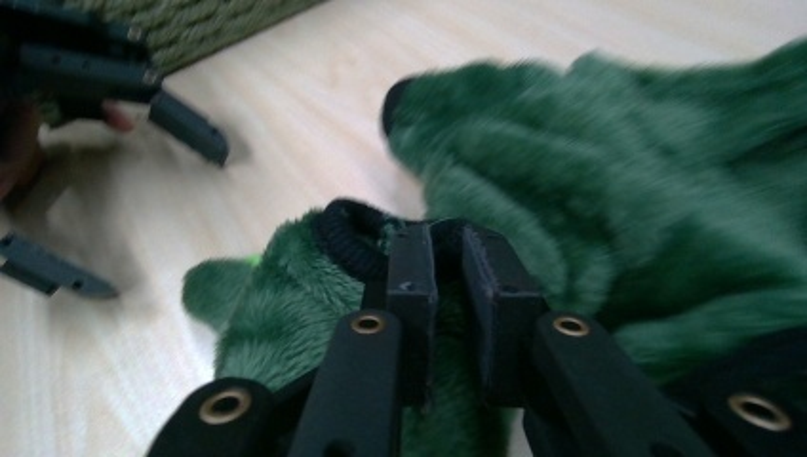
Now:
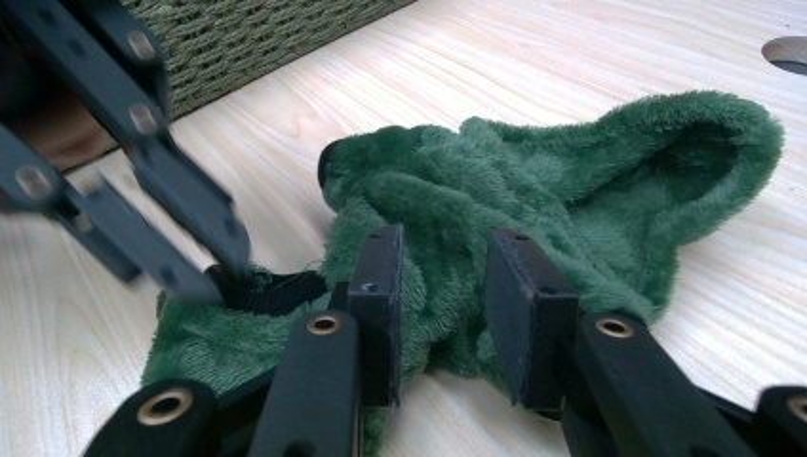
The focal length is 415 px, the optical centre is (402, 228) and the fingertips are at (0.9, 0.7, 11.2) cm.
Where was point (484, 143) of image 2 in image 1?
[611, 88]
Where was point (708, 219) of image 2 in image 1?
out of view
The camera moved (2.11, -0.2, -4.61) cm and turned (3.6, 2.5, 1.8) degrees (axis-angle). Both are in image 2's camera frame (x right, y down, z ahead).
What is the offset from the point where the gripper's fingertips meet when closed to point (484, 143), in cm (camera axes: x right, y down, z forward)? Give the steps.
In image 1: (611, 88)
Lens distortion: small
Without the rotation = (611, 88) rotated by (-3.6, -2.5, -1.8) degrees = (581, 113)
Disparity in x = 581 - 484 = 97 px
Pixels from centre = 581 - 402 = 179 px
Depth = (focal length × move right - pixels from centre × move ahead) / disparity = (415 × 2.11 - 179 × (-4.61)) / 97 = (875.65 - (-825.19)) / 97 = 1700.84 / 97 = 17.5 cm
Right of the camera = (x - centre x) × depth / focal length = (484 - 402) × 17.5 / 415 = 3.5 cm
Down from the camera = (y - centre y) × depth / focal length = (143 - 228) × 17.5 / 415 = -3.6 cm
From the fingertips = (right, down, depth) - fingertips = (3.5, -3.6, 17.5) - (0.9, 0.7, 11.2) = (2.6, -4.3, 6.3) cm
Between the fingers? no
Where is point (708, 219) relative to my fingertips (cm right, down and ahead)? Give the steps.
In image 1: out of view, so can't triangulate
Depth ≈ 16.8 cm
Right of the camera = (x - centre x) × depth / focal length = (708 - 402) × 16.8 / 415 = 12.4 cm
Down from the camera = (y - centre y) × depth / focal length = (219 - 228) × 16.8 / 415 = -0.4 cm
From the fingertips = (right, down, depth) - fingertips = (12.4, -0.4, 16.8) - (0.9, 0.7, 11.2) = (11.5, -1.1, 5.6) cm
Between the fingers? no
